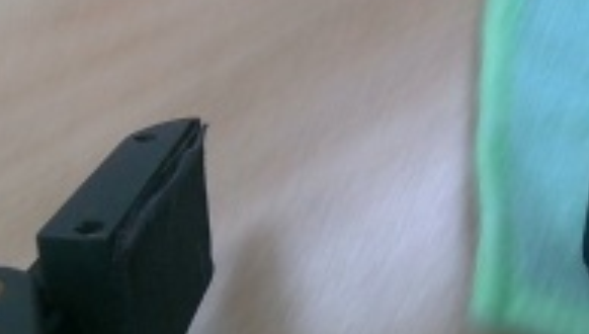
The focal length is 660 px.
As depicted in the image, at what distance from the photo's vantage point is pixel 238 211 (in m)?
0.126

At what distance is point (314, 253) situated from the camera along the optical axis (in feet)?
0.395

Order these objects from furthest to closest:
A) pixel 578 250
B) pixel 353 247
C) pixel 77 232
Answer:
pixel 353 247
pixel 578 250
pixel 77 232

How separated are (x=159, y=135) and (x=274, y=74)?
4.6 cm

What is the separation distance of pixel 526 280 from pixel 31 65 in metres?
0.111

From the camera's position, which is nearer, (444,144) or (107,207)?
(107,207)

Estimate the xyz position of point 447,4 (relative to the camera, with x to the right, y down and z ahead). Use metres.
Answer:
(0.033, -0.034, 0.138)

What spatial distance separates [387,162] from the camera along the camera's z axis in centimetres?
12.5

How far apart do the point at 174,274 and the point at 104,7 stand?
3.35 inches

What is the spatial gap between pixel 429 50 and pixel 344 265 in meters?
0.048

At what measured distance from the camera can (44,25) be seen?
151mm

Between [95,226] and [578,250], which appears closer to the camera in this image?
[95,226]

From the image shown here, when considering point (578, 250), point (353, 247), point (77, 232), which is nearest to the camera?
point (77, 232)

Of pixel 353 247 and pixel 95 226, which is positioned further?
pixel 353 247

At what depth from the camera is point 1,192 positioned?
0.136 m

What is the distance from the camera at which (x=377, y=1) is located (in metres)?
0.141

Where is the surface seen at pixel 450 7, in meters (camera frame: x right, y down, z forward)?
(0.033, -0.034, 0.138)

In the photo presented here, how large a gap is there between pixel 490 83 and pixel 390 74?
0.066 ft

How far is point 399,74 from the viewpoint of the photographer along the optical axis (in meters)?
0.133

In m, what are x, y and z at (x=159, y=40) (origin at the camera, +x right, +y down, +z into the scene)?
(-0.029, -0.027, 0.145)

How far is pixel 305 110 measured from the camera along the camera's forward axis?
0.436 feet

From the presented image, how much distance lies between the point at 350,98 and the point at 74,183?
57 mm

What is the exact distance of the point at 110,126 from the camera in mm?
138
